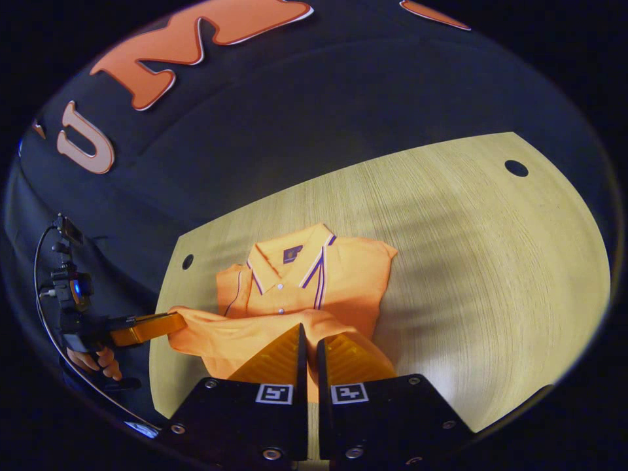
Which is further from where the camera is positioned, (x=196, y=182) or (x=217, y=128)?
(x=196, y=182)

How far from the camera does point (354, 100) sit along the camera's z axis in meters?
0.29

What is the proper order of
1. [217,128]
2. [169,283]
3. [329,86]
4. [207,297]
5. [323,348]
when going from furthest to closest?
1. [169,283]
2. [207,297]
3. [217,128]
4. [329,86]
5. [323,348]

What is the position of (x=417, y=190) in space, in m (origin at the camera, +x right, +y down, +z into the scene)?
(0.179, -0.089, 0.326)

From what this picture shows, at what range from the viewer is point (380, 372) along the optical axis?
0.256ft

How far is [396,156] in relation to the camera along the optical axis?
39.5cm

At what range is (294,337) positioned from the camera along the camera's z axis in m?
0.12

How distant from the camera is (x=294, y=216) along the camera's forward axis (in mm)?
421

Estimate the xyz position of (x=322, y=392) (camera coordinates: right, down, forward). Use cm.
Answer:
(0.5, 7.7, 6.6)

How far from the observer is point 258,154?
0.39 metres

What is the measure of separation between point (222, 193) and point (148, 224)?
290mm

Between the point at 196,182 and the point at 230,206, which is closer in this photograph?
the point at 196,182

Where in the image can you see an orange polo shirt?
[304, 274]

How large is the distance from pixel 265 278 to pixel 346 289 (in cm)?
14.4

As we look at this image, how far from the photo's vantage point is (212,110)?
278 millimetres

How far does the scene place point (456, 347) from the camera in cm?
16.5

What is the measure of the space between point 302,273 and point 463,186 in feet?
1.05

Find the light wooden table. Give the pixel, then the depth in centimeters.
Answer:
[474, 261], 21.5 centimeters

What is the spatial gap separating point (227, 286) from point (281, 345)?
30.0 centimetres
